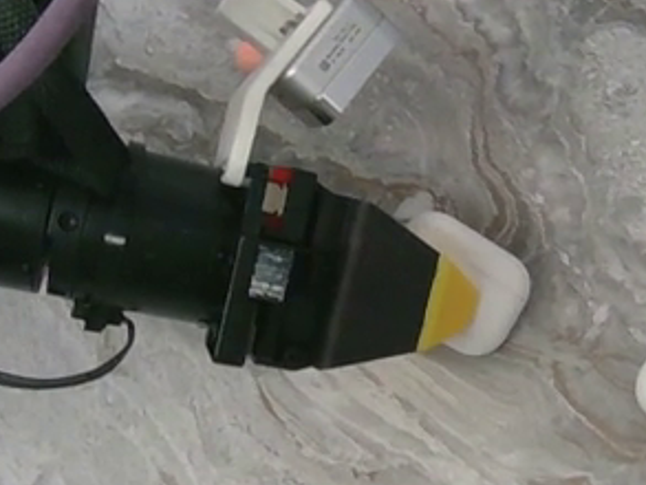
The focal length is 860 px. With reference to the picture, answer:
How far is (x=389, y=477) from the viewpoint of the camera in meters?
0.342

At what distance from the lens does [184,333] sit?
0.427 meters

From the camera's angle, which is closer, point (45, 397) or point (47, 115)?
point (47, 115)

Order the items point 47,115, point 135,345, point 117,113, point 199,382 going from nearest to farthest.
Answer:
point 47,115
point 199,382
point 135,345
point 117,113

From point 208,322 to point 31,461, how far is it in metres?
0.198

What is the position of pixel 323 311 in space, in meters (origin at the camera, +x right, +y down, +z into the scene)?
(0.000, 0.024, 0.290)

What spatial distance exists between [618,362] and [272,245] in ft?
0.481

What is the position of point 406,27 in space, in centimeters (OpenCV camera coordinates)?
(4.6, -11.3, 47.0)

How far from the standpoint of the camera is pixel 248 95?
29.1 cm

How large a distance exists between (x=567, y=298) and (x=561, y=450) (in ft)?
0.215

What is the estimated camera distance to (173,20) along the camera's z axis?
559 mm

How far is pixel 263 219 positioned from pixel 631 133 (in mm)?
188

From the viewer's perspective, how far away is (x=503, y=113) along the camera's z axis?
413 millimetres

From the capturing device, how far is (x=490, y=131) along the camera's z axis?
1.346 ft

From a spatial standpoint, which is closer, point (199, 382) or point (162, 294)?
point (162, 294)

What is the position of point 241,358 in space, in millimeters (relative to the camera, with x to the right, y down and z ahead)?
(-25, 36, 270)

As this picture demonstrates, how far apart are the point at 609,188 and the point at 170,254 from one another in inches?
7.68

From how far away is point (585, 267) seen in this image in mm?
352

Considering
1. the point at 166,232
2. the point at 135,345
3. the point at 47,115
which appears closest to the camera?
the point at 47,115

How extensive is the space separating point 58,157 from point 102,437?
19.6 centimetres

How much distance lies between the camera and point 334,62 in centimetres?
29.6

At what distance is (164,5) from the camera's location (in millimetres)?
572

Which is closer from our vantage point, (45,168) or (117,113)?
(45,168)
